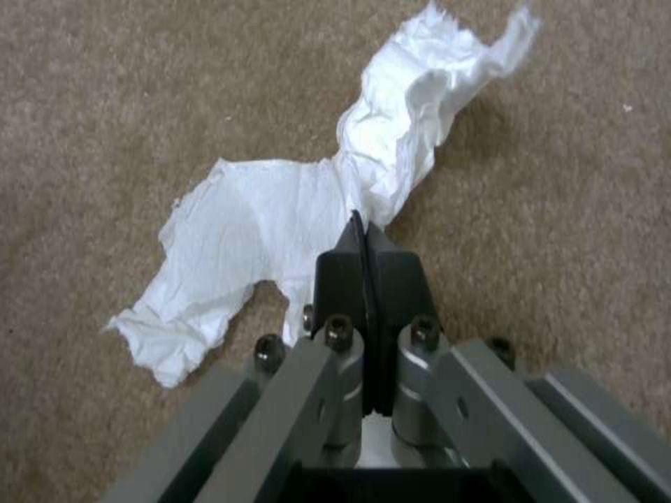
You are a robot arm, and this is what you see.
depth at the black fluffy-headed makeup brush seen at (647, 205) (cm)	can't see any black fluffy-headed makeup brush
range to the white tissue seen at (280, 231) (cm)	14.6
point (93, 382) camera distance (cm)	13.8
